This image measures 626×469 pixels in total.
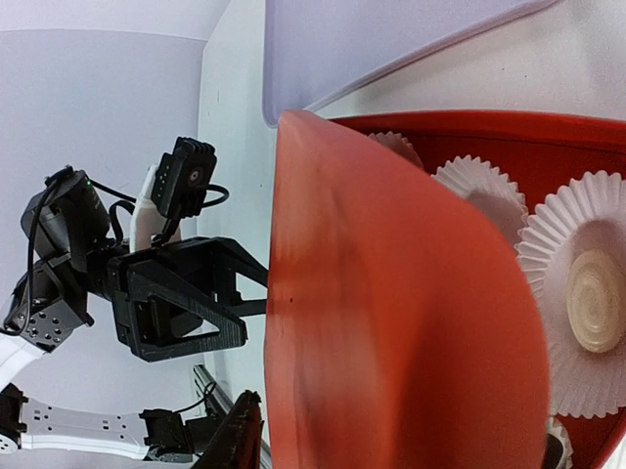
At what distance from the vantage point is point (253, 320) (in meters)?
0.395

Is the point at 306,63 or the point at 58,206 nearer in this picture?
the point at 58,206

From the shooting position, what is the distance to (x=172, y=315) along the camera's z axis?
0.219 metres

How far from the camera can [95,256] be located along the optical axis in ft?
0.806

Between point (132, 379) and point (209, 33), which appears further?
point (209, 33)

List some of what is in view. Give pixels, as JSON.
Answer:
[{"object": "white paper cup", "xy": [587, 230]}]

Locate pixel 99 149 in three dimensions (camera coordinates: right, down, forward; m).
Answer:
(-0.413, -0.172, 0.571)

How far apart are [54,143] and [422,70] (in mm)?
671

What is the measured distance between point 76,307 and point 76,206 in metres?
0.094

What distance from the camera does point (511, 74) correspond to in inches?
4.75

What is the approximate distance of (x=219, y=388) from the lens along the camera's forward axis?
0.559 meters

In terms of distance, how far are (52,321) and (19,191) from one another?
0.444 meters

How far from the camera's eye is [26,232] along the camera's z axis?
216 mm

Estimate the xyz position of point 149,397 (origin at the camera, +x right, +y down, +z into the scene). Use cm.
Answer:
(-33.6, 34.7, 60.9)

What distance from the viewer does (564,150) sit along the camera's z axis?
0.306ft

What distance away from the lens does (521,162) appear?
0.108m

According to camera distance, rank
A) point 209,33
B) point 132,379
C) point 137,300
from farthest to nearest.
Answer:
point 209,33, point 132,379, point 137,300

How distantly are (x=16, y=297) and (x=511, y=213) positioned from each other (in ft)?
1.259
